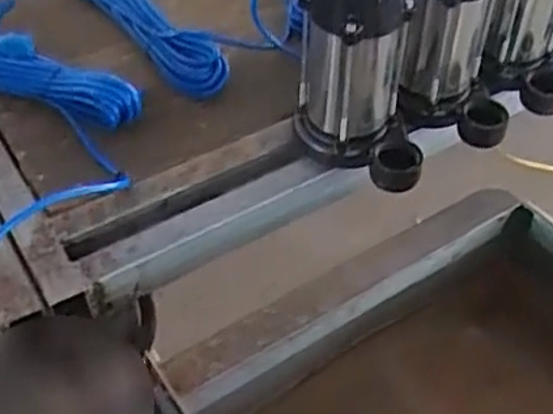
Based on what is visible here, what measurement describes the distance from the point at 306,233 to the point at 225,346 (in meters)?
0.956

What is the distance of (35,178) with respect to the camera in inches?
35.09

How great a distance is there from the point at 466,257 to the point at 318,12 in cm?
31.1

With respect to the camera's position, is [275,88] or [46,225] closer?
[46,225]

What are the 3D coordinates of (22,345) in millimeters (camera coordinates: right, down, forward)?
(-237, 130, 772)

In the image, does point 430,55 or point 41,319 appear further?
point 430,55

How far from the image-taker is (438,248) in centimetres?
80.7

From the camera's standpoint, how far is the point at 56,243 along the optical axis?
82.8 cm

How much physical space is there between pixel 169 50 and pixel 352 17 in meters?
0.357

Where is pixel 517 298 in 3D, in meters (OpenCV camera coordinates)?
(0.283, 0.108, 0.907)

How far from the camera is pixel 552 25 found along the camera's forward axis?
3.099 feet

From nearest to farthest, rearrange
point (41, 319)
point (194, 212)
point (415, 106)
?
1. point (41, 319)
2. point (194, 212)
3. point (415, 106)

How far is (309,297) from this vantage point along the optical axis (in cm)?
75.5

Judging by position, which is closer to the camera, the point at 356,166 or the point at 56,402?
the point at 56,402

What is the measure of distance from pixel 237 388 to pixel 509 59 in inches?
21.50

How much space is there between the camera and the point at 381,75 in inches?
32.93

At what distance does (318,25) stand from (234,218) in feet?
0.724

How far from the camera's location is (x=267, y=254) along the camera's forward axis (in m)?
1.707

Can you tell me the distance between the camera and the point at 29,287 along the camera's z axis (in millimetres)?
784

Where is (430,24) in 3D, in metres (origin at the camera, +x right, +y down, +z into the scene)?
(0.175, -0.208, 0.874)

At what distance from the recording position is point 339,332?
0.792 meters

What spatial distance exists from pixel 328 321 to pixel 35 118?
17.26 inches

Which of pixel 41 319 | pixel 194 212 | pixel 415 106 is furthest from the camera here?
pixel 415 106
